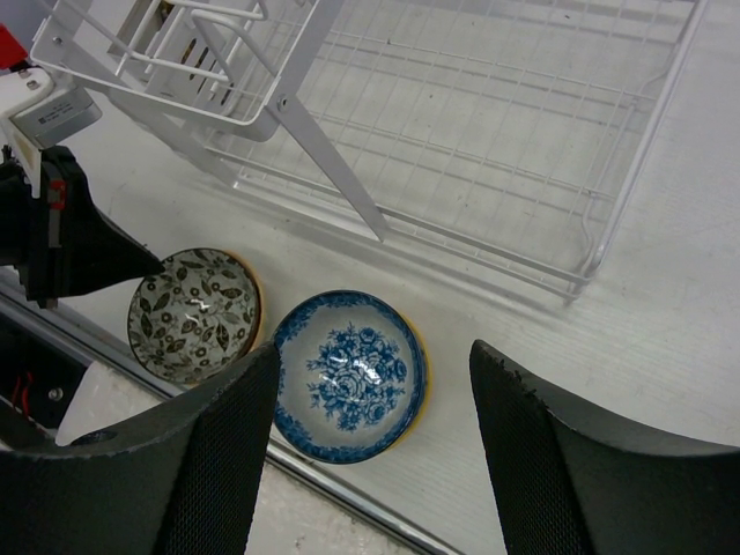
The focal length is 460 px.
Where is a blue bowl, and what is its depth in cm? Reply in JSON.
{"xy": [353, 361], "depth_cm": 36.6}
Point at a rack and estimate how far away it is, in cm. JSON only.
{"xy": [481, 130], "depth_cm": 42.4}
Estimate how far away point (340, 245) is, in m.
0.436
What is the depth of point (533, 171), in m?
0.402
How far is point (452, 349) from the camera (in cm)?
38.7
